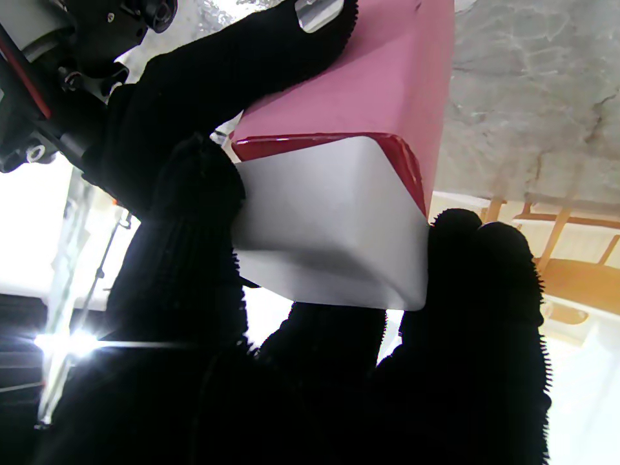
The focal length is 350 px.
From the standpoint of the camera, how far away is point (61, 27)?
0.454 feet

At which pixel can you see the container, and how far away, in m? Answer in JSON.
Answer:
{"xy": [336, 220], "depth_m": 0.089}

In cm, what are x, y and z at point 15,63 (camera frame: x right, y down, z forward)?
(-10.8, -6.2, 13.0)

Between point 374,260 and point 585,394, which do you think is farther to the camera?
point 585,394

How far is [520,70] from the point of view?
0.251 meters

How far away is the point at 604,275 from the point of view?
40.3 centimetres

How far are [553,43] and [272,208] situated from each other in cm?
23.0

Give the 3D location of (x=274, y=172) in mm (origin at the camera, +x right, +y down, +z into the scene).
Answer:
(-10, -16, 97)

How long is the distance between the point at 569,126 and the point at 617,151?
0.175ft

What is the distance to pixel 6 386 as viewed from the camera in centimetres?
278.4

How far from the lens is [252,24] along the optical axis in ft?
0.332

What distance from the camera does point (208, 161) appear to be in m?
0.089

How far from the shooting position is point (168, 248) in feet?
0.252

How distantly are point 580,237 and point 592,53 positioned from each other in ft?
1.048

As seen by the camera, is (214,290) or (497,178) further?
(497,178)

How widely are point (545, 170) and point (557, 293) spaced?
0.154 meters

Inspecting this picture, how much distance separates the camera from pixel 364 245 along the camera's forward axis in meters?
0.089

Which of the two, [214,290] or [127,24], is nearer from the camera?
[214,290]
